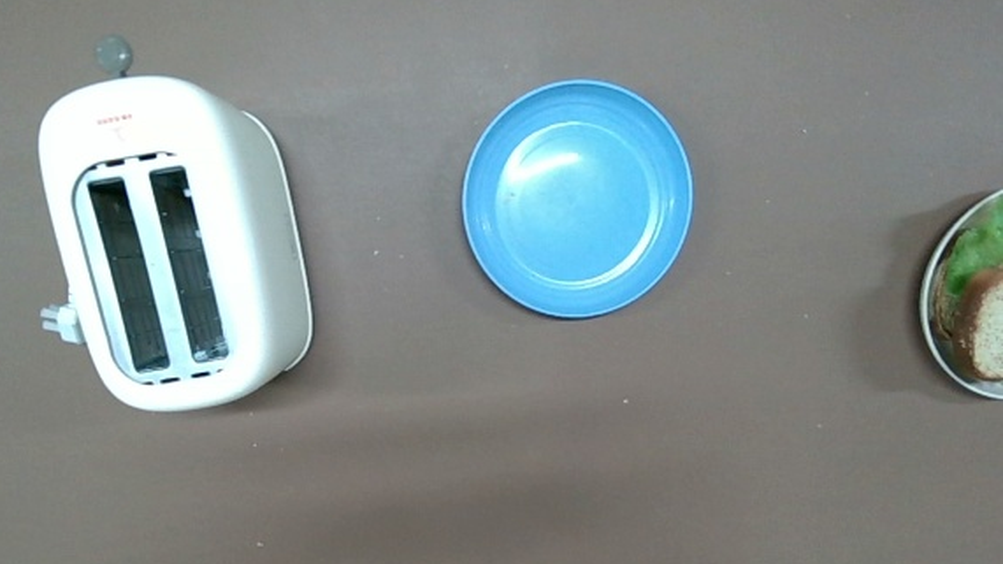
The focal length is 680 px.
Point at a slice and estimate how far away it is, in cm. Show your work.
Pixel: (977, 324)
Edge pixels: (977, 273), (977, 378)
Size in pixels = 378 − 273 = 105 px
Physical size ≈ 8.8 cm
Depth = focal length × physical size ÷ size in pixels = 680 × 8.8 ÷ 105 = 57.0 cm
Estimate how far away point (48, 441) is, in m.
0.642
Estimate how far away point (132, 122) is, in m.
0.432
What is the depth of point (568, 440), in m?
0.649
